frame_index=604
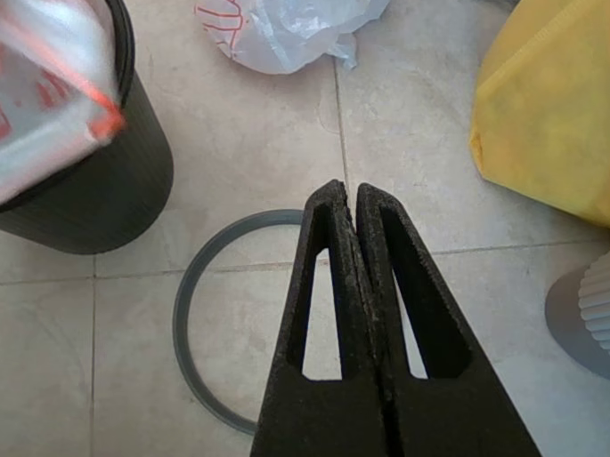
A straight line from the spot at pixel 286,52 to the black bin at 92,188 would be 26.9 centimeters long.
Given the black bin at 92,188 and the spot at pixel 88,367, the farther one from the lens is the spot at pixel 88,367.
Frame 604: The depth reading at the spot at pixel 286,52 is 63.2 centimeters.
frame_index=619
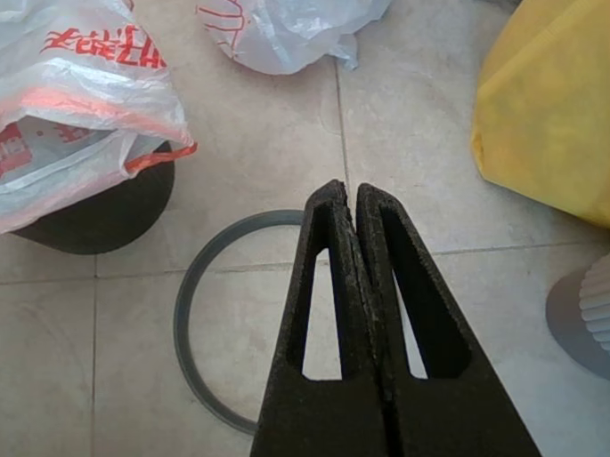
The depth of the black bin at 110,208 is 55.0 centimeters.
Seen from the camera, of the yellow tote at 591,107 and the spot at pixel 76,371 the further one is the spot at pixel 76,371.
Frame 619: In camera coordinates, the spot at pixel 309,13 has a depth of 59.8 centimeters.
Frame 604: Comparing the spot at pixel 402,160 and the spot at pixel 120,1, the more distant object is the spot at pixel 402,160.
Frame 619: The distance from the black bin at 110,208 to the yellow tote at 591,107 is 46.1 centimeters.
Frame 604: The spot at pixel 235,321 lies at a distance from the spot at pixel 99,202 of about 21.2 centimeters.
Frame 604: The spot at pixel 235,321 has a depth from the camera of 65.1 centimeters.
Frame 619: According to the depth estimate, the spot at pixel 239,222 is 67.6 centimeters from the camera.
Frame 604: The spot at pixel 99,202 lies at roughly 52.3 centimeters from the camera.
